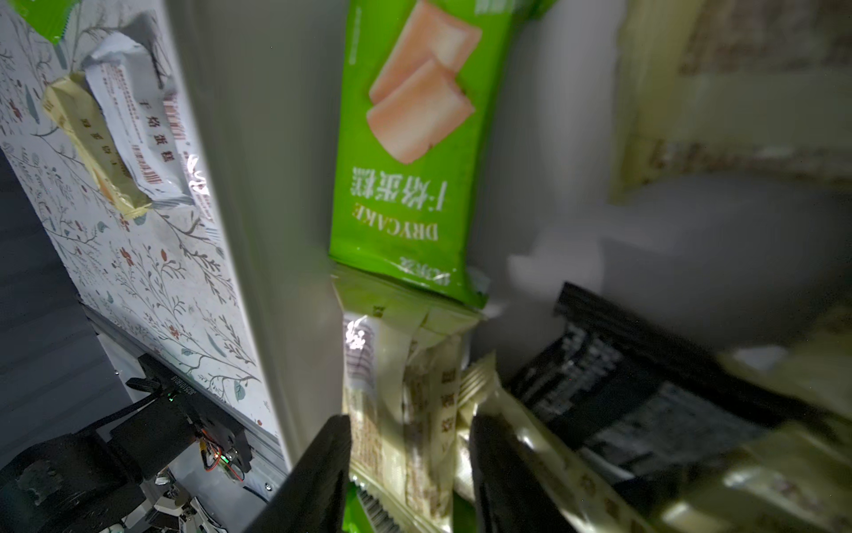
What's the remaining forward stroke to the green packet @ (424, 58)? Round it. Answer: ~2 cm
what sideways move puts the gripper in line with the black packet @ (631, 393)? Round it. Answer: 5 cm to the right
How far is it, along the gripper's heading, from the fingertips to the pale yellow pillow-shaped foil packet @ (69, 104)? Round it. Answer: ~13 cm
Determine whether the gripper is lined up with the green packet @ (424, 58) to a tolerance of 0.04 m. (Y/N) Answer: N
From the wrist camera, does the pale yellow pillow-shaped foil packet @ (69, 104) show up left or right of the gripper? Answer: Left
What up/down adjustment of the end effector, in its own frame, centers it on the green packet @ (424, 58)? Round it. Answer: 10 cm up
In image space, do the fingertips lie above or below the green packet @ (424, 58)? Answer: Below
